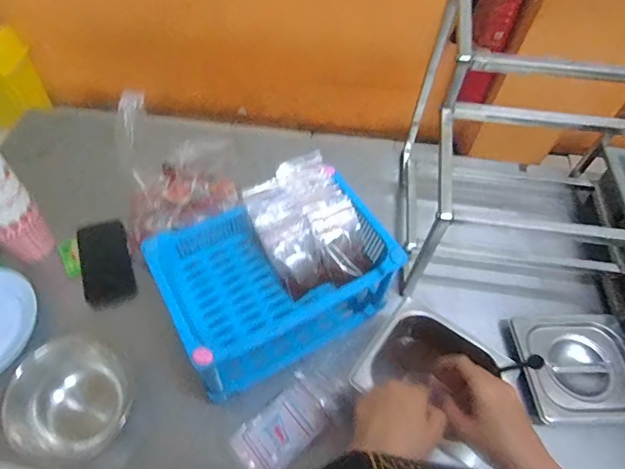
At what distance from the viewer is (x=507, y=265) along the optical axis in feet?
2.69

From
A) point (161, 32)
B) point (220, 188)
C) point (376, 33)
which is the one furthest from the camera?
point (161, 32)

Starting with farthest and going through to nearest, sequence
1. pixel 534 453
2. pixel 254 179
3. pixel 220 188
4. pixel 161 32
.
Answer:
pixel 161 32 → pixel 254 179 → pixel 220 188 → pixel 534 453

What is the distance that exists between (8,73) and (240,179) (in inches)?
64.03

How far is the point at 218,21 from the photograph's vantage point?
208.7 cm

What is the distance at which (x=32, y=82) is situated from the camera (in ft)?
6.83

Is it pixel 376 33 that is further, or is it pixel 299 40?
pixel 299 40

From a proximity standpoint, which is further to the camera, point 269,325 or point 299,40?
point 299,40

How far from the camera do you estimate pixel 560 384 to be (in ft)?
2.29

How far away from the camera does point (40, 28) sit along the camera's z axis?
1.94 meters

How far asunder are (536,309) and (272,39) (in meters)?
1.84

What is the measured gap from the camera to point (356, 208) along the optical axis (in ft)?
2.09

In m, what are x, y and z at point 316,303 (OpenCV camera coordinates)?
(0.005, 0.098, 0.621)

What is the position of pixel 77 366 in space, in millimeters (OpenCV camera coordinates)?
(-342, 192, 615)

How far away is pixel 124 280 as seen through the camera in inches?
29.43

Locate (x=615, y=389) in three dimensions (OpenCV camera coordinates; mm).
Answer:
(457, 235, 699)

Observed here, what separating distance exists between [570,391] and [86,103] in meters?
2.45

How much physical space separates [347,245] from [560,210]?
548 millimetres

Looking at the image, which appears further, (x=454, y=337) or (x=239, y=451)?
(x=454, y=337)

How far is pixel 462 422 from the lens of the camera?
45.9cm

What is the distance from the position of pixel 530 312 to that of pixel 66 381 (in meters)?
0.75

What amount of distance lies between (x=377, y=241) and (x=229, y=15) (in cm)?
183.5

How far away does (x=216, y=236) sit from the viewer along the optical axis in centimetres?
61.7
